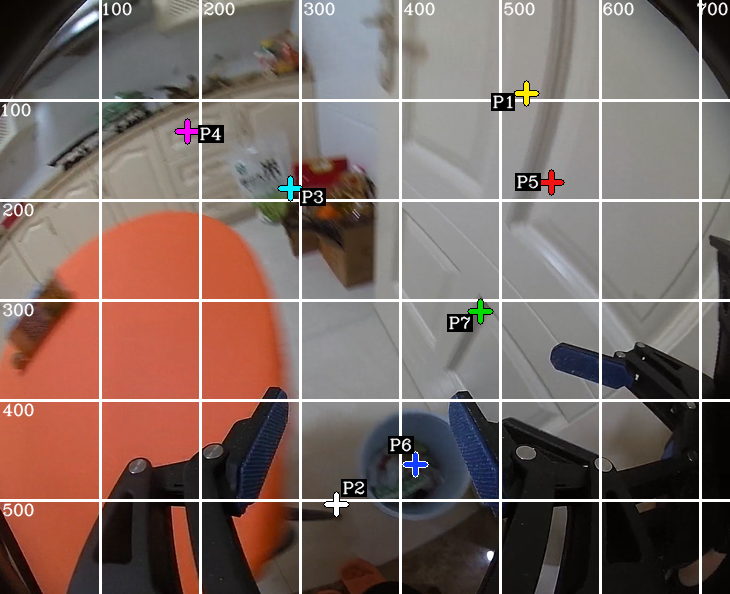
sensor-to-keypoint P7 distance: 44.1 cm.
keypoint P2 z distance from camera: 68.3 cm.
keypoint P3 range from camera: 145.2 cm.
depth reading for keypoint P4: 110.1 cm.
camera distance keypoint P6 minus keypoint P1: 49.0 cm.
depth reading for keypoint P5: 24.5 cm.
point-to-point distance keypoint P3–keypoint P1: 140.5 cm.
